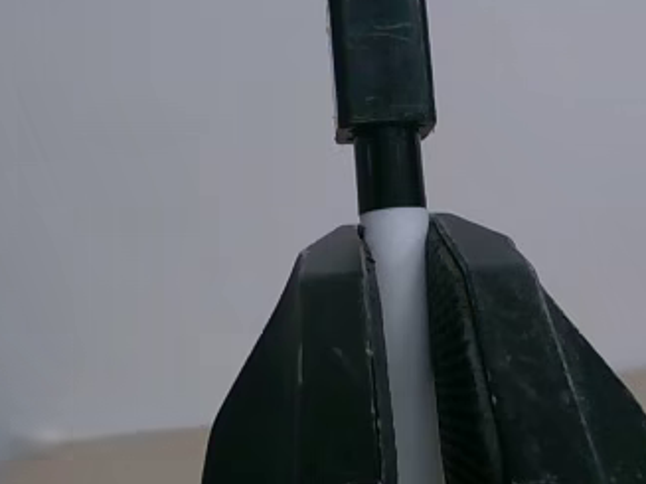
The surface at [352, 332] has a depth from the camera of 7.0 cm.
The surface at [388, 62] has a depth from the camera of 10.1 cm.
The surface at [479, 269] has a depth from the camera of 7.7 cm.
